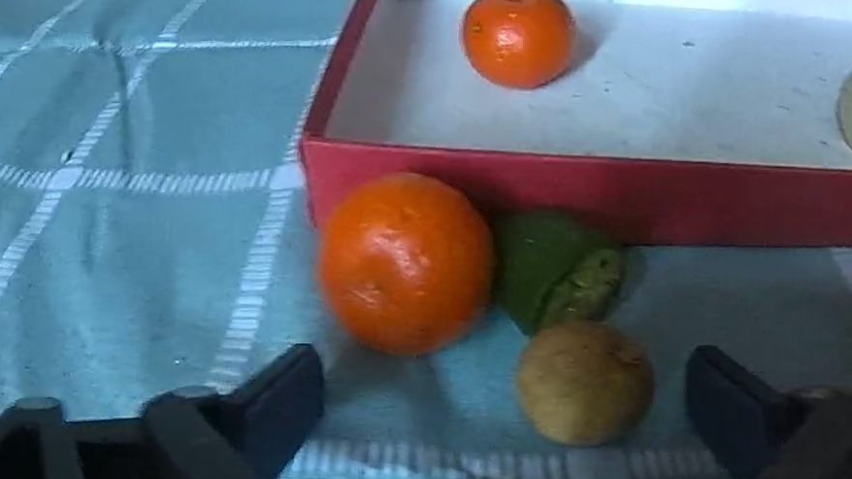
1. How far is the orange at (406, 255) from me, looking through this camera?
159 mm.
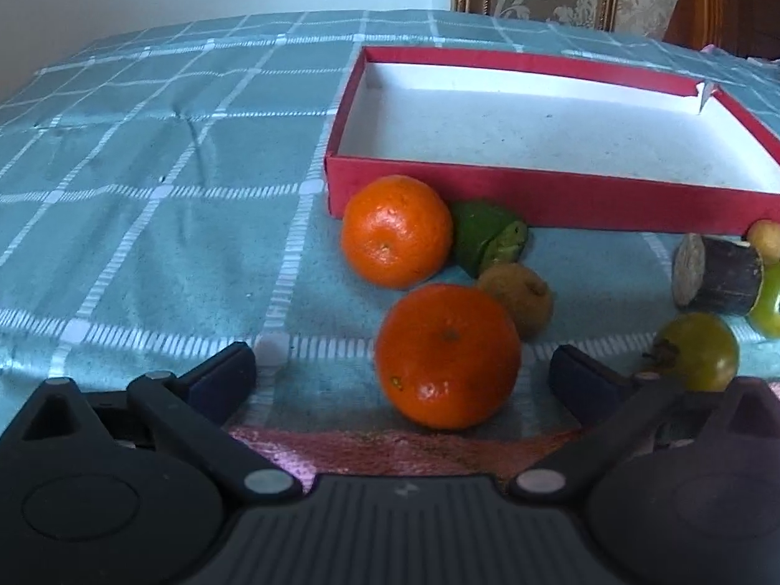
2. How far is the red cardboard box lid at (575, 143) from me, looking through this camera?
292 mm.
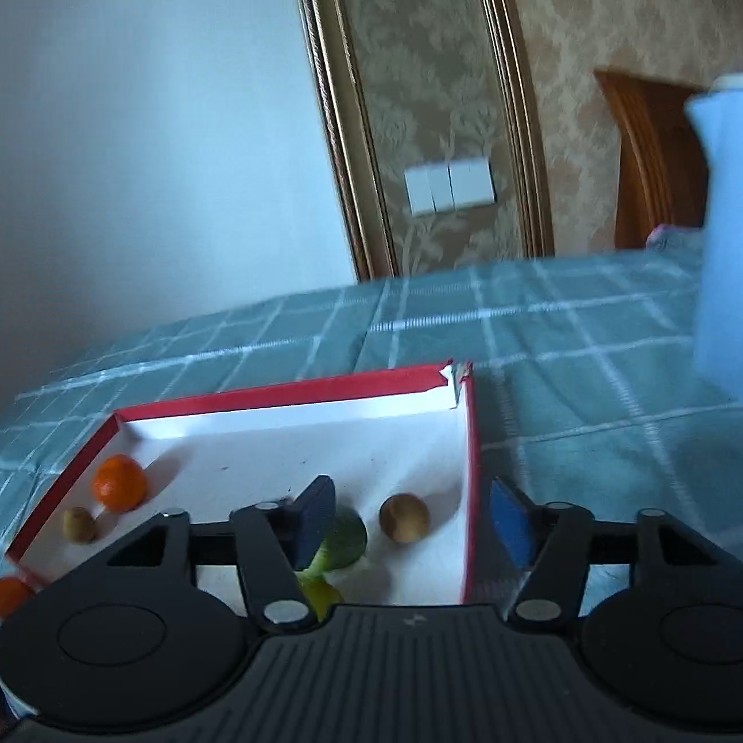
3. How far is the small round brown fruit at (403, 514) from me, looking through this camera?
203 mm.
